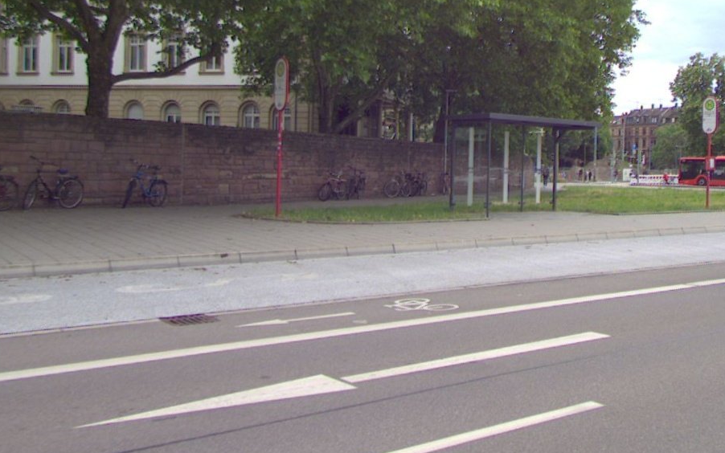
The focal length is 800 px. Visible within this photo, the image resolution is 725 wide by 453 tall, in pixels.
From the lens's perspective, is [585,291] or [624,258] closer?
[585,291]

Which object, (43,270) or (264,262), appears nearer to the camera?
(43,270)

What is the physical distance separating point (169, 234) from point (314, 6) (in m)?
7.00

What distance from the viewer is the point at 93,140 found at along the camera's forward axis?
1996 cm

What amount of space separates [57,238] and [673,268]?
10291mm

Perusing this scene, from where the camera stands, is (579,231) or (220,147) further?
(220,147)

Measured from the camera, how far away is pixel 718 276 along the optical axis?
12160mm

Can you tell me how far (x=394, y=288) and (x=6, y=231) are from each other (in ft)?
24.3

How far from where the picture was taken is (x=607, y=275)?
12.3m

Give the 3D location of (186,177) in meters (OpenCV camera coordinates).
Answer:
(-4.90, -1.33, 22.47)

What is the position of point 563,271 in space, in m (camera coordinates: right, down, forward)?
(3.16, 0.69, 12.52)

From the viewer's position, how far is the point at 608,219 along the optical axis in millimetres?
20184

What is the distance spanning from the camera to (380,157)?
102 feet

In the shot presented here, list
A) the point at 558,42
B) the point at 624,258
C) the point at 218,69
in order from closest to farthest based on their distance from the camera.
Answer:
1. the point at 624,258
2. the point at 558,42
3. the point at 218,69

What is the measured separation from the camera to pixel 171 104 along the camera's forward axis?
54.3 m

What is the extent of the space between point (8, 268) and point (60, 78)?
163 ft

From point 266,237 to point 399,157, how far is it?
18.7 metres

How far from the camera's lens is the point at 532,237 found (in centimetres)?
1630

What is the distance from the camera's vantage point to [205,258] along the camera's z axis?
12.2 m

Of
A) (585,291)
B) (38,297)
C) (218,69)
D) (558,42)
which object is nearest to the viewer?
(38,297)

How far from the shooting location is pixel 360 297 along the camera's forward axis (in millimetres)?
10112

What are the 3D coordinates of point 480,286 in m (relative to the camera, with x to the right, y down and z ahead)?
(1.63, 0.79, 11.04)

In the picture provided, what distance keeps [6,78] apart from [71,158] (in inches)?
1706
